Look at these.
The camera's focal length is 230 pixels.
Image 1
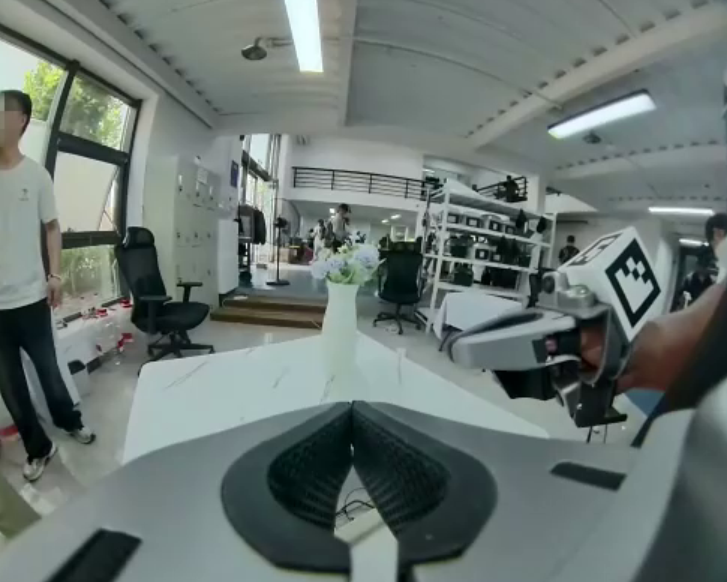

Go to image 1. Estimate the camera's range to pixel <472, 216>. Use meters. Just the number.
3.00
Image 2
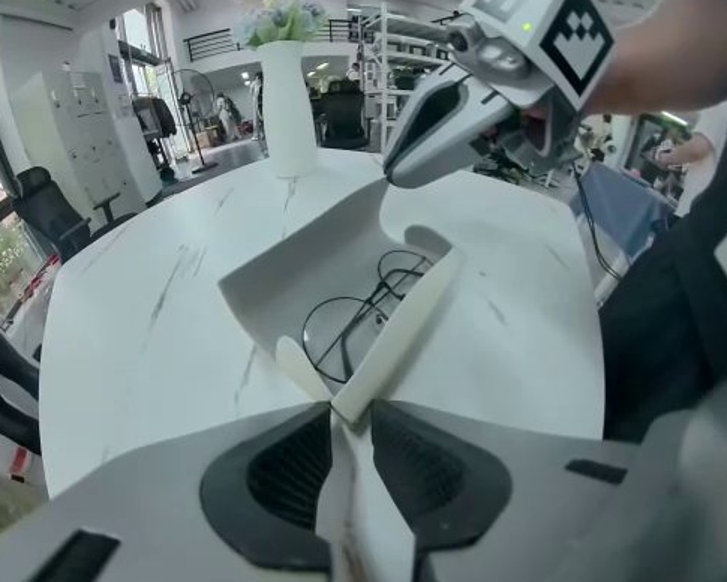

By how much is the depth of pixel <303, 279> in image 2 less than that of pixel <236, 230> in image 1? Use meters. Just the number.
2.93
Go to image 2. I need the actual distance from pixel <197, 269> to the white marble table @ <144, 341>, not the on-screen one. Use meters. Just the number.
0.09
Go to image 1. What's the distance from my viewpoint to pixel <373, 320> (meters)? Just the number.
3.24
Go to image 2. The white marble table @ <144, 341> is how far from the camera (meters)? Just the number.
0.14
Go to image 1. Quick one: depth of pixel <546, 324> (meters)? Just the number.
0.16
